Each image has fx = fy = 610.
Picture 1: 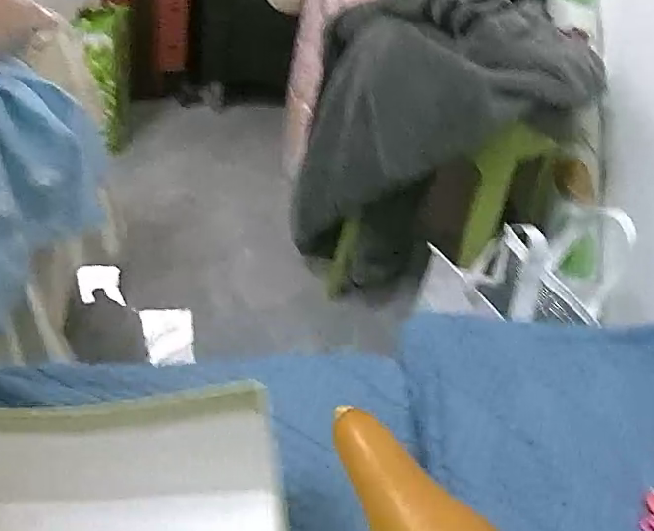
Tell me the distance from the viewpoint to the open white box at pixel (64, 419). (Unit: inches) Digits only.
10.9
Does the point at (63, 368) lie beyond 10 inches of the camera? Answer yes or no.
Yes
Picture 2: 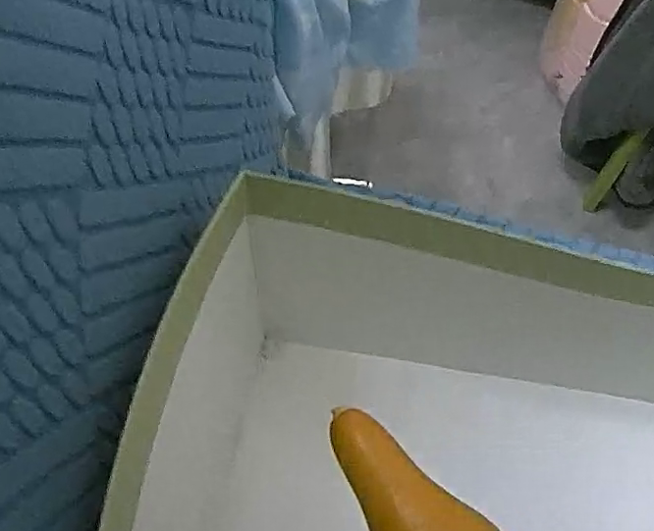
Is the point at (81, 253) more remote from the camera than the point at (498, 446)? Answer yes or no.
No
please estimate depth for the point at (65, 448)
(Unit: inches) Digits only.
5.9
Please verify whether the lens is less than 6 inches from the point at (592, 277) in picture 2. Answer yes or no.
No
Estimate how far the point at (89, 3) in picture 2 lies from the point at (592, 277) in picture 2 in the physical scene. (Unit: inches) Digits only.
7.3
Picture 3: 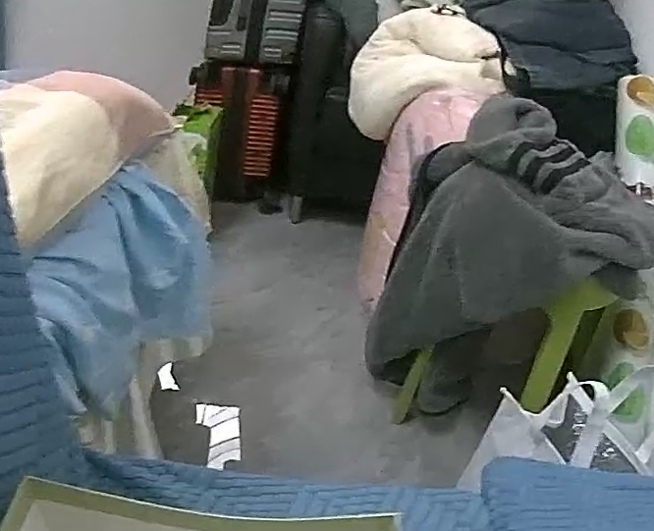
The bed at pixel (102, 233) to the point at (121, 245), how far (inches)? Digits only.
2.0
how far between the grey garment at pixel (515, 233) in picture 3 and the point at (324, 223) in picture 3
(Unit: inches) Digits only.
39.3
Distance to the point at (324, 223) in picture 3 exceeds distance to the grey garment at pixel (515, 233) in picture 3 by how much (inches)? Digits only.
37.7
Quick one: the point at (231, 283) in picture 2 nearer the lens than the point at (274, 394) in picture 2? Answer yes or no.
Yes
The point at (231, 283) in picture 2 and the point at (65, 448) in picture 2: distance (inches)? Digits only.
3.6
